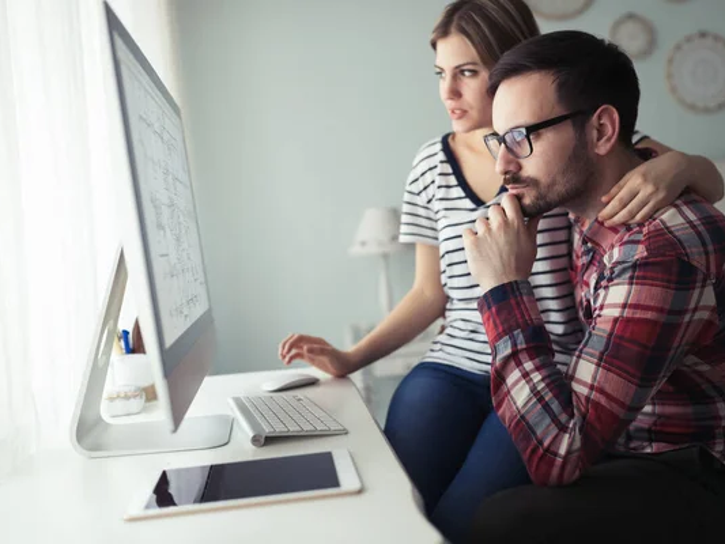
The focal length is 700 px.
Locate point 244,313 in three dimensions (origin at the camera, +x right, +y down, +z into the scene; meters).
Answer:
(-0.54, 0.19, 3.24)

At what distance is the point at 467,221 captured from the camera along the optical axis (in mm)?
1459

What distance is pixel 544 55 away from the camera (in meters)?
1.06

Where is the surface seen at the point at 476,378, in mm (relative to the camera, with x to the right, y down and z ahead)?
(221, 206, 1357)

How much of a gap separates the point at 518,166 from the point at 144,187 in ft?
1.92

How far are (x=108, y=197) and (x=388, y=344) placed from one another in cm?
73

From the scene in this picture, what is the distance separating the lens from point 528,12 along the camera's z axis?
1.48m

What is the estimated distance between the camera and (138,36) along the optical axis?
8.57ft

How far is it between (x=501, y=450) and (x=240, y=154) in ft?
7.66

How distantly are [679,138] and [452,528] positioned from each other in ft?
9.64

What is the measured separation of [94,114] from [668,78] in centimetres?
278

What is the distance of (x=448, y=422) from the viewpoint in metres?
1.27

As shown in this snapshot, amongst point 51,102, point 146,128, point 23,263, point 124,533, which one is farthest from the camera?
point 51,102

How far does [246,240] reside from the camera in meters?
3.22

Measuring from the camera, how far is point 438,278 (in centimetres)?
158

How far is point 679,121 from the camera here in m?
3.43

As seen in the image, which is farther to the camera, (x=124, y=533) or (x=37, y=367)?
(x=37, y=367)

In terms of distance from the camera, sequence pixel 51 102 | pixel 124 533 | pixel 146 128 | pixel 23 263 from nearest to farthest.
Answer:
1. pixel 124 533
2. pixel 146 128
3. pixel 23 263
4. pixel 51 102

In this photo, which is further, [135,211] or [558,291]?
[558,291]

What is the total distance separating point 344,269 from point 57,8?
201 cm

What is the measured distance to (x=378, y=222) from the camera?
3.02 m

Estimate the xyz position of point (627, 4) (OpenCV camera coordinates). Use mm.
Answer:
(1272, -1282, 3354)

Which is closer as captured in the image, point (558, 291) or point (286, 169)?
point (558, 291)
